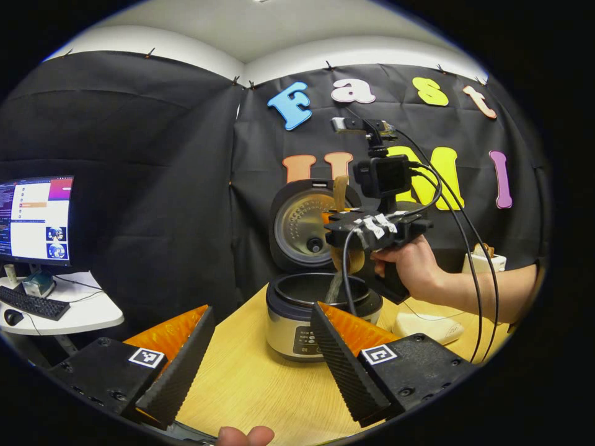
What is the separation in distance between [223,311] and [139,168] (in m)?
0.905

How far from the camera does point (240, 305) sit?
976mm

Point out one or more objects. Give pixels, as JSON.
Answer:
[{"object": "pale chopstick holder", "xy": [483, 259]}, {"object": "wooden table", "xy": [253, 383]}, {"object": "small white desk", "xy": [80, 313]}, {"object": "rice cooker", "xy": [307, 313]}]

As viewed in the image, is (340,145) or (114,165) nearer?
(114,165)

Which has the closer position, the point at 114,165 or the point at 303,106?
the point at 114,165

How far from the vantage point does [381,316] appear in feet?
1.587

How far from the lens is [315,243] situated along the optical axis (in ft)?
1.585

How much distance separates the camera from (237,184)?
3.029 ft

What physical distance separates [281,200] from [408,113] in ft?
2.583

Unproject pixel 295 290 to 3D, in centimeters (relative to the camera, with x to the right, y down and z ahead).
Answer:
(0.1, 17.8, 43.1)

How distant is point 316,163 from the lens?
0.851m

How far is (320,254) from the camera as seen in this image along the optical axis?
0.483 m

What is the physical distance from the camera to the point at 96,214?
44.0 centimetres

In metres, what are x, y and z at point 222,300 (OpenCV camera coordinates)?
(-0.381, 0.471, 0.909)

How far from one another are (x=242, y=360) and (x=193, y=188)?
791 millimetres

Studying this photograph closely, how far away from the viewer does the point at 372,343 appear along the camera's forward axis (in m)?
0.085

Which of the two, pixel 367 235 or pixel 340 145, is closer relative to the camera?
pixel 367 235

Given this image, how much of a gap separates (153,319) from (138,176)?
73.0 cm
